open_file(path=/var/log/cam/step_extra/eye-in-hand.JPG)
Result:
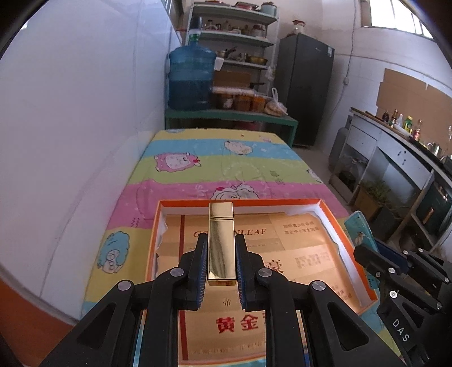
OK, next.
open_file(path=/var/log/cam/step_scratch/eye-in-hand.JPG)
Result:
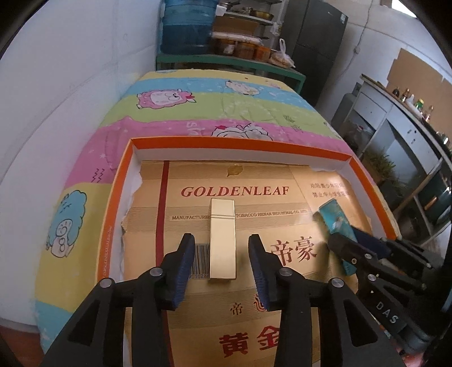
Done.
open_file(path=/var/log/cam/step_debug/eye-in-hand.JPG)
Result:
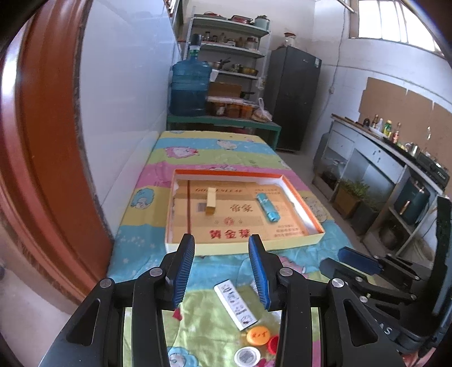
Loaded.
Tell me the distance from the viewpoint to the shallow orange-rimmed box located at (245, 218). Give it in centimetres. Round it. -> ~36 cm
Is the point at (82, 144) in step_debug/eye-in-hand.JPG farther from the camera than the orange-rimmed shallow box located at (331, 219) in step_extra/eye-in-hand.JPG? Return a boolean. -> False
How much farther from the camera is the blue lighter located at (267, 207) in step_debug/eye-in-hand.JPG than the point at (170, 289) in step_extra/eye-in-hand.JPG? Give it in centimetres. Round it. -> 32 cm
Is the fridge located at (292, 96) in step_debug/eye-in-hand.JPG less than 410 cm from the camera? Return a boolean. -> True
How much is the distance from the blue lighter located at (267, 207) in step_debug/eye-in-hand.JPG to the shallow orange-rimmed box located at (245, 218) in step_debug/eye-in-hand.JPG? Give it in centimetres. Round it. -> ~6 cm
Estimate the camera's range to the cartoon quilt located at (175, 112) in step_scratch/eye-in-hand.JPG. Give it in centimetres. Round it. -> ~26 cm
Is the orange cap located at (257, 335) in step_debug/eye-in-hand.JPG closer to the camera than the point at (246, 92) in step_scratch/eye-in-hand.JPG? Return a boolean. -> True
